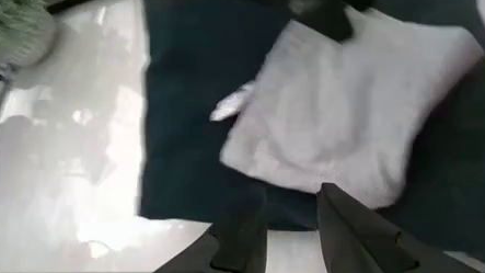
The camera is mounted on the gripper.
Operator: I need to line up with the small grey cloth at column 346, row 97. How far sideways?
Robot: 42 millimetres right
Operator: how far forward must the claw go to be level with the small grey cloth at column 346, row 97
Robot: 109 millimetres
